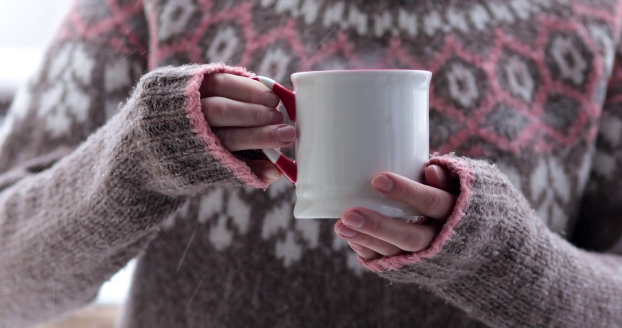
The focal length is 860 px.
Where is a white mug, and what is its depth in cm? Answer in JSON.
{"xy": [353, 136], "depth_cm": 52.6}
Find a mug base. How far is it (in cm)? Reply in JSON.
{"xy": [346, 204], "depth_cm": 53.2}
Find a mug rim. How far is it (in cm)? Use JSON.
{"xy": [359, 72], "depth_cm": 51.9}
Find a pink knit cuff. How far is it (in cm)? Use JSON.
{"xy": [205, 128], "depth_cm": 52.7}
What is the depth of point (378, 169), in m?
0.528
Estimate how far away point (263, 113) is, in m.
0.533
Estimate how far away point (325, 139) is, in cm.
53.1
